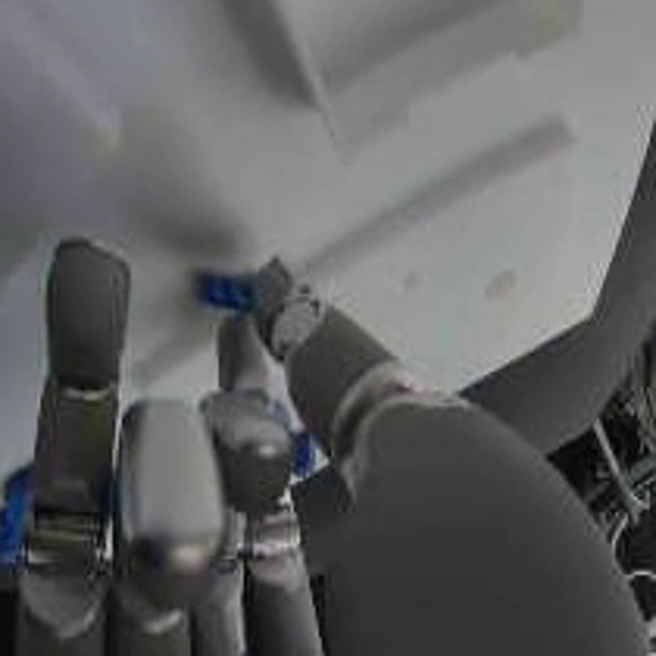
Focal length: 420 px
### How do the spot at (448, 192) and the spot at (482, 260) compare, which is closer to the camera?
Pretty sure it's the spot at (448, 192).

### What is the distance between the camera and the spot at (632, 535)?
Its depth is about 98.6 cm.

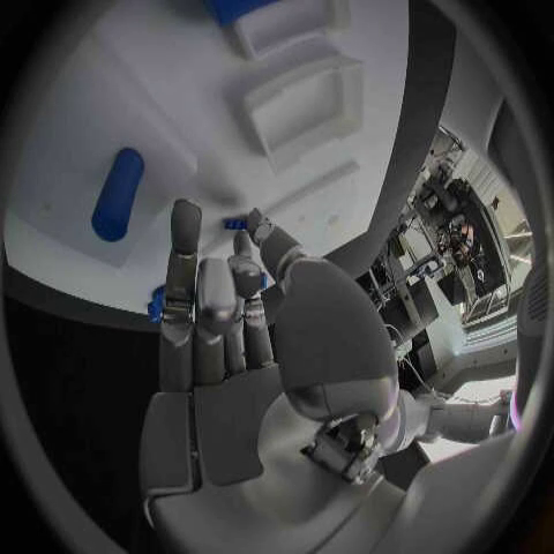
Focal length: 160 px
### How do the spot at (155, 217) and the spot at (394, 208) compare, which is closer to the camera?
Pretty sure it's the spot at (155, 217).

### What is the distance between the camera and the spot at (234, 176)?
Its depth is about 10.6 cm.

